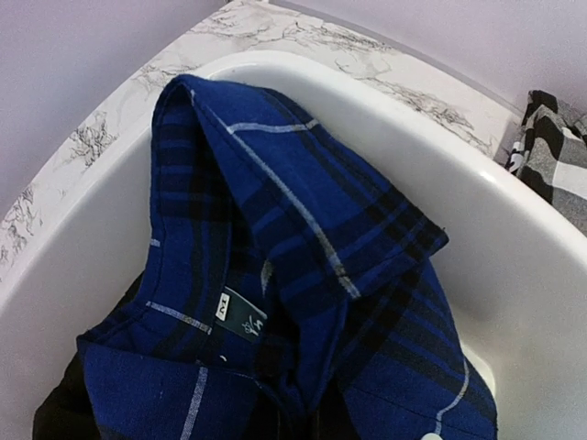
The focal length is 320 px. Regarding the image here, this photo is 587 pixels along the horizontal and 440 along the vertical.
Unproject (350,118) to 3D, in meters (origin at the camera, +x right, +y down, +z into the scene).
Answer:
(0.026, -0.040, 0.123)

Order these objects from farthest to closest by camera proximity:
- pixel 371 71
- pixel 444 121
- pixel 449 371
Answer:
pixel 371 71 > pixel 444 121 > pixel 449 371

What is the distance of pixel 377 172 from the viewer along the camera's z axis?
0.393ft

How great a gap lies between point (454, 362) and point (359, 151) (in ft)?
0.325

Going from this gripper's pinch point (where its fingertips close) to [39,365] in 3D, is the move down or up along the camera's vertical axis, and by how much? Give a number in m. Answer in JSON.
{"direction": "down", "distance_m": 0.032}

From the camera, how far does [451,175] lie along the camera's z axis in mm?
105

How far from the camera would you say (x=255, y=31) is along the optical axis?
40.4 centimetres

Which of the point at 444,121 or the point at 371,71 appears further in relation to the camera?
the point at 371,71

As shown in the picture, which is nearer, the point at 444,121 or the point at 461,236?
the point at 461,236

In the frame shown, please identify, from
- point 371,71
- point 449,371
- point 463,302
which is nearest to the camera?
point 449,371

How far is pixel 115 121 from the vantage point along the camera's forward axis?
0.371m

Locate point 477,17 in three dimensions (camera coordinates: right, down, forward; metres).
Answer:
(0.218, -0.228, 0.265)

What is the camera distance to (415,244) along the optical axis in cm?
11.2

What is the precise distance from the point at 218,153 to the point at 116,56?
452 mm

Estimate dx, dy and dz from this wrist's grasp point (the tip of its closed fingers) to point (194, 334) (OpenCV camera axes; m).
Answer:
(-0.039, -0.003, 0.029)

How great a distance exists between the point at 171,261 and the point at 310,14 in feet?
1.467

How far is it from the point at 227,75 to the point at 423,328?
13.7 cm

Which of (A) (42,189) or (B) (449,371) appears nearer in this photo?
(B) (449,371)

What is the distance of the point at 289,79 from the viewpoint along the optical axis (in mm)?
129

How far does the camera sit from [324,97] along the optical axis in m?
0.125

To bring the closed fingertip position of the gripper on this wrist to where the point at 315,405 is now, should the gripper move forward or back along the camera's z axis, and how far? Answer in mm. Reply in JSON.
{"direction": "back", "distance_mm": 25}

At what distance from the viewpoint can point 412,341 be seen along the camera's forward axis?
0.109 metres

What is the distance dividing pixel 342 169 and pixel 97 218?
0.347 feet

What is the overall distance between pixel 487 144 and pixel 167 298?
33.4 cm

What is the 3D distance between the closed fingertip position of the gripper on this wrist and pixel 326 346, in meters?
0.022

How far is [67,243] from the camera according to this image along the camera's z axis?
116 millimetres

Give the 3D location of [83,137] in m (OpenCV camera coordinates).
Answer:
(-0.285, -0.113, 0.371)
